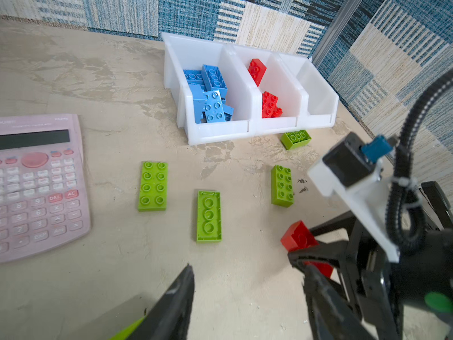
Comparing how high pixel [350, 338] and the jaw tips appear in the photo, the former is lower.
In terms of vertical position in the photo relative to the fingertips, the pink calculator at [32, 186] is further up.
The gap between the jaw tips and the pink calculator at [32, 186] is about 0.247 m.
